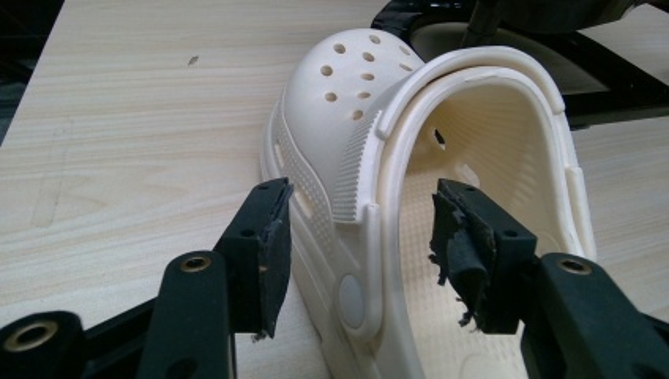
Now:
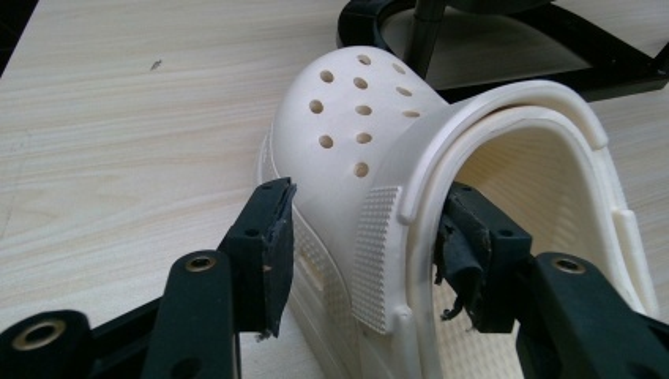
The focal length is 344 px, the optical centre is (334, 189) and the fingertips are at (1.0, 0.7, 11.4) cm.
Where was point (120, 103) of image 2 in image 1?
[160, 95]
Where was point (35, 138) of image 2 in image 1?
[77, 124]
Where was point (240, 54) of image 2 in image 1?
[276, 55]
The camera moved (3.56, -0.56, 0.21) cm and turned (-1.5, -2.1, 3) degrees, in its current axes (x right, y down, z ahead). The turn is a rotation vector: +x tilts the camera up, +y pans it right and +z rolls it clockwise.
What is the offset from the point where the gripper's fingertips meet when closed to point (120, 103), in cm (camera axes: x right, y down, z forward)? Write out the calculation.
In image 1: (160, 95)
Lens distortion: small
With the camera's turn undone = (160, 95) rotated by (1.5, 2.1, -3) degrees = (170, 96)
Disparity in x = 170 - 120 = 50 px
Pixels from centre = 170 - 334 = -164 px
Depth = (focal length * move right - pixels from centre * move ahead) / disparity = (344 * 3.56 - (-164) * 0.21) / 50 = (1224.64 - (-34.44)) / 50 = 1259.08 / 50 = 25.2 cm
Right of the camera ≈ -15.8 cm
Down from the camera ≈ -6.4 cm
From the fingertips = (right, down, depth) - fingertips = (-15.8, -6.4, 25.2) - (1.0, 0.7, 11.4) = (-16.8, -7.1, 13.8) cm
Between the fingers? no
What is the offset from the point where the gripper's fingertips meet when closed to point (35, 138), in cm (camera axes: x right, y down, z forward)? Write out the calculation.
In image 1: (77, 124)
Lens distortion: small
With the camera's turn undone = (77, 124) rotated by (1.5, 2.1, -3) degrees = (92, 129)
Disparity in x = 92 - 35 = 57 px
Pixels from centre = 92 - 334 = -242 px
Depth = (focal length * move right - pixels from centre * move ahead) / disparity = (344 * 3.56 - (-242) * 0.21) / 57 = (1224.64 - (-50.82)) / 57 = 1275.46 / 57 = 22.4 cm
Right of the camera ≈ -19.7 cm
Down from the camera ≈ -3.4 cm
From the fingertips = (right, down, depth) - fingertips = (-19.7, -3.4, 22.4) - (1.0, 0.7, 11.4) = (-20.7, -4.1, 11.0) cm
Between the fingers? no
